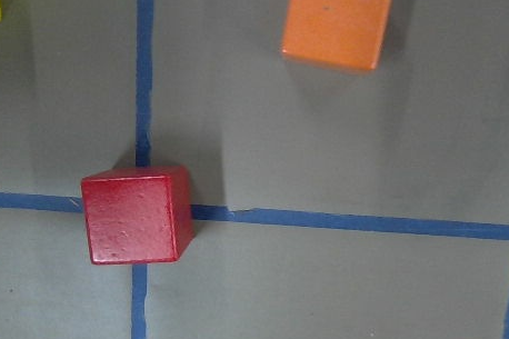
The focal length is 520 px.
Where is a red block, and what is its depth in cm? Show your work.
Location: (137, 207)
Endpoints: (85, 219), (189, 212)
Span in the image = sqrt((189 - 85)**2 + (219 - 212)**2) = 104 px
Physical span ~ 5.8 cm
Distance = focal length * physical span / span in the image = 520 * 5.8 / 104 = 29.0 cm
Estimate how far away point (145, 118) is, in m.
0.317
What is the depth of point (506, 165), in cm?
31.6
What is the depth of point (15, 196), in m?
0.329
